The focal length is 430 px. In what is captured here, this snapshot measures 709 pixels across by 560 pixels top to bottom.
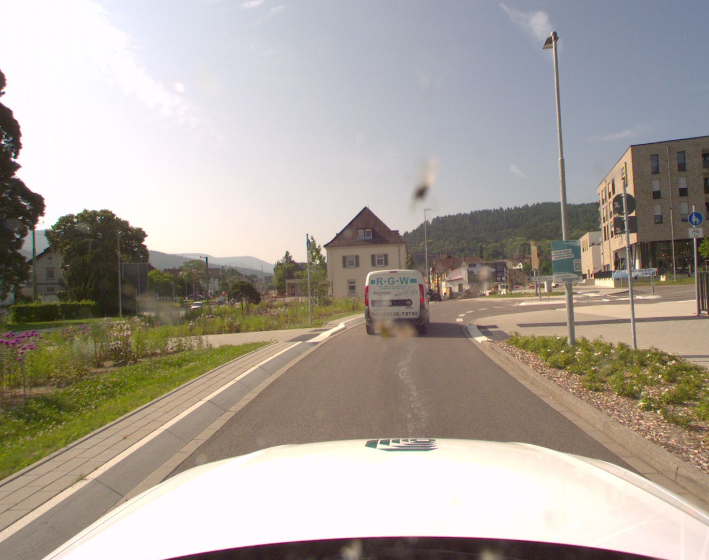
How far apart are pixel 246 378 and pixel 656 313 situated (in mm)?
13524

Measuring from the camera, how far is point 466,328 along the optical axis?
13.2 meters

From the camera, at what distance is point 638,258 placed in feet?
191

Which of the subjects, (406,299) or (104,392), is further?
(406,299)

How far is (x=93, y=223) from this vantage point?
81.9 meters

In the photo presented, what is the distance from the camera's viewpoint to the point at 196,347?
36.0 ft

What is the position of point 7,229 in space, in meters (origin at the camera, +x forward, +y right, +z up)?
(39.90, -29.40, 4.35)

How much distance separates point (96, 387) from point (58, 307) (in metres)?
46.7

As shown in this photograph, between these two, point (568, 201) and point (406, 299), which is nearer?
point (568, 201)

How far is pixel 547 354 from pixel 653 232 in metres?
54.6

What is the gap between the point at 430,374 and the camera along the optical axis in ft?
22.4

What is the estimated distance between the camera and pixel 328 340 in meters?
11.2

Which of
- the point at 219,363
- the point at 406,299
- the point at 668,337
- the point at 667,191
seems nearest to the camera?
the point at 219,363

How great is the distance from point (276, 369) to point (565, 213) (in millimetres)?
6267

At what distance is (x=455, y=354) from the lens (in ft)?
27.6

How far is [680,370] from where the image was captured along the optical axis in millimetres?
5979

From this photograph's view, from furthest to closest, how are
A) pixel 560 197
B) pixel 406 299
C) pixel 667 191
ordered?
pixel 667 191 > pixel 406 299 > pixel 560 197

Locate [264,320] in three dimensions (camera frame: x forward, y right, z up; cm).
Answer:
(1599, -314, -145)

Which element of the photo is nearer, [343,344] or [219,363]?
[219,363]

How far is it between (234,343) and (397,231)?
56.4 meters

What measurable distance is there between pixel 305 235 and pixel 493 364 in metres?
9.74

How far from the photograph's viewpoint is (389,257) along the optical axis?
6219 centimetres

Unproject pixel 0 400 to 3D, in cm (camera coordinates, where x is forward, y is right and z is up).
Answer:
(635, -474, -161)
